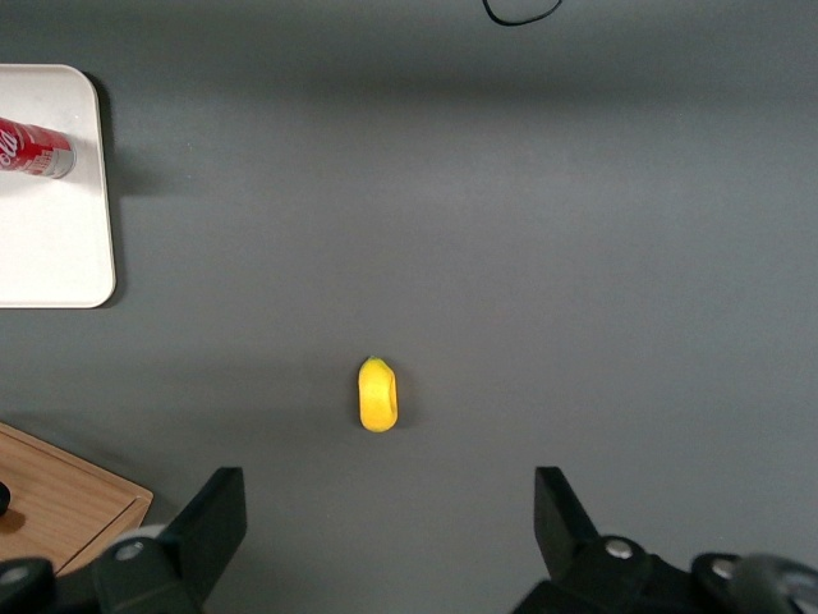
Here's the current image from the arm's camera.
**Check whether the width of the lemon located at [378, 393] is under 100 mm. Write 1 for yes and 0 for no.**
1

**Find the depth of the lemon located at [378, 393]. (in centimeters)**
55.0 cm.

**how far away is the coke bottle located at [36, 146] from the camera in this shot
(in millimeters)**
494 mm.

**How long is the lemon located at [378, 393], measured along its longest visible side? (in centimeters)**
8.5 cm.

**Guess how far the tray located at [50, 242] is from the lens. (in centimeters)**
56.7 cm.

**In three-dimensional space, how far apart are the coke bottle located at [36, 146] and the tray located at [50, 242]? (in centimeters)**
12.1 cm.

